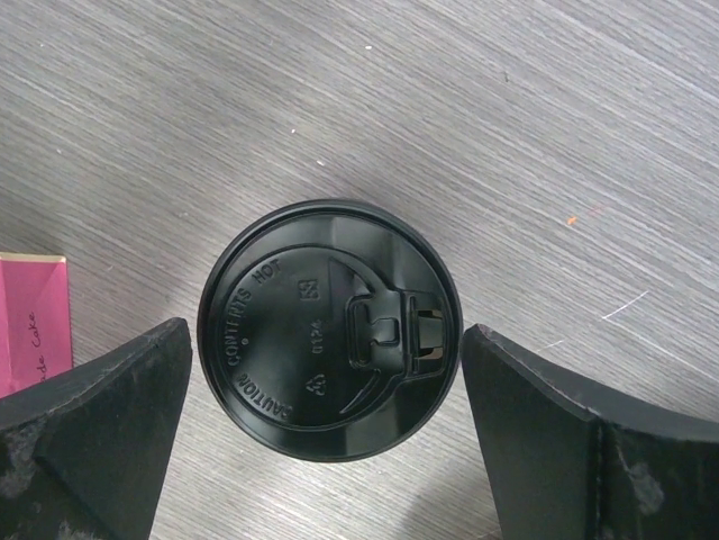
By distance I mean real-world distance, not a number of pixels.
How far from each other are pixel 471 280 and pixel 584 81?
120 millimetres

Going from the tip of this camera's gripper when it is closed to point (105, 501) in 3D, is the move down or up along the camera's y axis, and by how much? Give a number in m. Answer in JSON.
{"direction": "down", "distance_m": 0.025}

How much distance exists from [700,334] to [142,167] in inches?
12.27

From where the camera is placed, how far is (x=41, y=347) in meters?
0.222

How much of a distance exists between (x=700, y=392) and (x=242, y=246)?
0.262 metres

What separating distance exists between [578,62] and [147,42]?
0.225 meters

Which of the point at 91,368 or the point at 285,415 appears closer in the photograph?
the point at 91,368

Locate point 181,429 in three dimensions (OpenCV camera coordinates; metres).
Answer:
(-0.096, 0.086, 0.255)

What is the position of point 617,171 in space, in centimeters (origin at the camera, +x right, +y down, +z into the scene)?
(13.6, -5.2, 26.4)

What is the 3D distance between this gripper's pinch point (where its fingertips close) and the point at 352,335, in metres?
0.010

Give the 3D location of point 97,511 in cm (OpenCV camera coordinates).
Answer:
(-5.0, 4.6, 8.8)

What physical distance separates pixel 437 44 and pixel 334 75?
0.056 m

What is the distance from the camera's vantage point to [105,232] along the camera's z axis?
0.249 meters

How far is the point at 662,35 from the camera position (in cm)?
26.3

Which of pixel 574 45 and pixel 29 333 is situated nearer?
pixel 29 333

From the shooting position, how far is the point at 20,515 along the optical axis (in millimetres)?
66

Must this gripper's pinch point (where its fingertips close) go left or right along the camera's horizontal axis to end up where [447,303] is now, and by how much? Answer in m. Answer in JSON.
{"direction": "right", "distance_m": 0.039}

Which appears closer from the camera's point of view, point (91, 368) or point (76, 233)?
point (91, 368)

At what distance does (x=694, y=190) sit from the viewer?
10.49 inches

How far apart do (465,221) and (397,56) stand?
0.093m

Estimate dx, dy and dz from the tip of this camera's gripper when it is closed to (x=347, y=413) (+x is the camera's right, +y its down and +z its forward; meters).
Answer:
(0.007, 0.026, 0.006)

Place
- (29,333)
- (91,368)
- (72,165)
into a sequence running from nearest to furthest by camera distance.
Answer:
(91,368) < (29,333) < (72,165)

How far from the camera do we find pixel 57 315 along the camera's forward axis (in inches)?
9.43

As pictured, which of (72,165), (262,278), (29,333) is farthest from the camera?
(72,165)

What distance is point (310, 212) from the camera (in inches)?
6.07

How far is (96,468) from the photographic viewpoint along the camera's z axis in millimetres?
88

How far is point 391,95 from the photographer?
25.5cm
